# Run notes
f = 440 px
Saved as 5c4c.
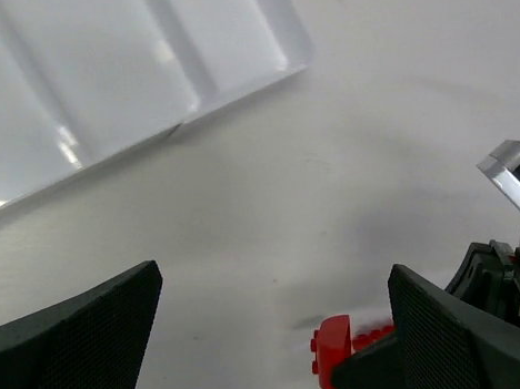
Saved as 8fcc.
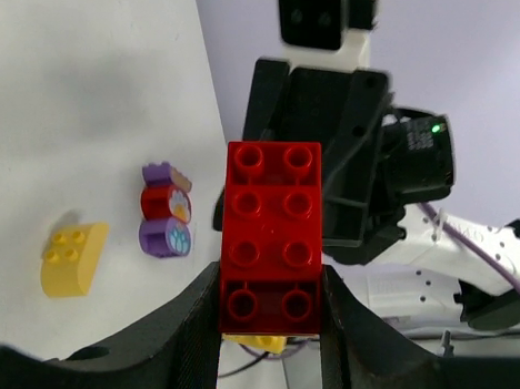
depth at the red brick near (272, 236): 133 mm
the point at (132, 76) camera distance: 495 mm
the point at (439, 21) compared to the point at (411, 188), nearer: the point at (411, 188)
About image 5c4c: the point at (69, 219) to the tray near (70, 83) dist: 92 mm
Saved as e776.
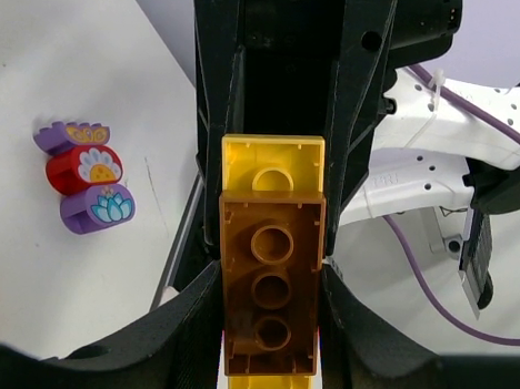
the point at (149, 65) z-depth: 605 mm
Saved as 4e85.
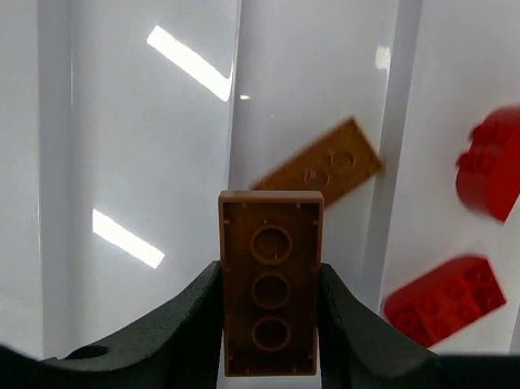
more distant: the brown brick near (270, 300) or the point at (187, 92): the point at (187, 92)
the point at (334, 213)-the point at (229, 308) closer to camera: the point at (229, 308)
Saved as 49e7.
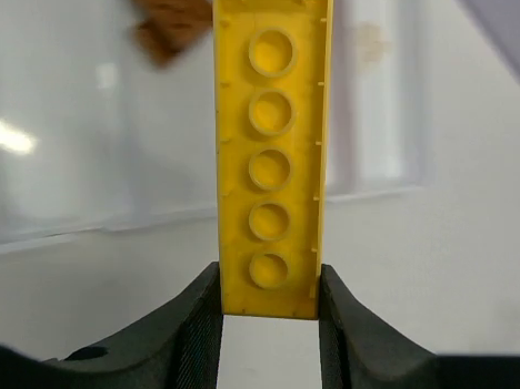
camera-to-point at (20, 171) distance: 270 mm
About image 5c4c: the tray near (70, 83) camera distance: 306 mm
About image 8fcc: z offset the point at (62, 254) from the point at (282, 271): 197 mm
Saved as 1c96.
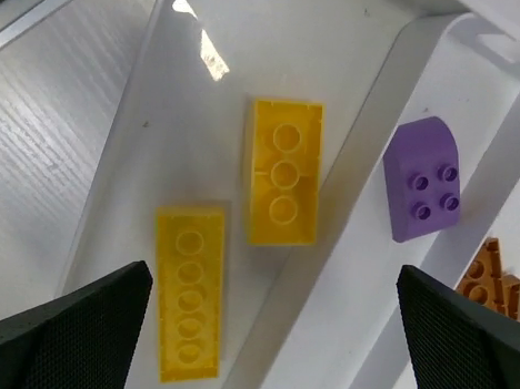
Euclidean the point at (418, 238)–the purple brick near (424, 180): 44 mm
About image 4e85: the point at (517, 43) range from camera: 222 mm
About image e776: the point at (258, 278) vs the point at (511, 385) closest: the point at (511, 385)
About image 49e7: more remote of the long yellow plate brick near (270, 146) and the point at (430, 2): the point at (430, 2)
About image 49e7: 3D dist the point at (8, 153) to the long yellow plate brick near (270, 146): 208 mm
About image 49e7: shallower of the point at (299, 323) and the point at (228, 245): the point at (228, 245)
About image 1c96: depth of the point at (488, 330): 83 mm
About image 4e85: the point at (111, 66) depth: 218 mm
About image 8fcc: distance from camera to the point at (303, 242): 130 mm
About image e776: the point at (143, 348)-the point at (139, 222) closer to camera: the point at (143, 348)
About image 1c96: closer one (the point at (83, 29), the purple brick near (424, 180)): the point at (83, 29)
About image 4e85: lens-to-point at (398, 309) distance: 227 mm
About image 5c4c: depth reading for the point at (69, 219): 297 mm
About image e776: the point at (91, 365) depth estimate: 62 mm
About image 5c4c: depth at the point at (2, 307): 274 mm
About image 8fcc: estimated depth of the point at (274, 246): 132 mm
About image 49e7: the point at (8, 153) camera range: 266 mm
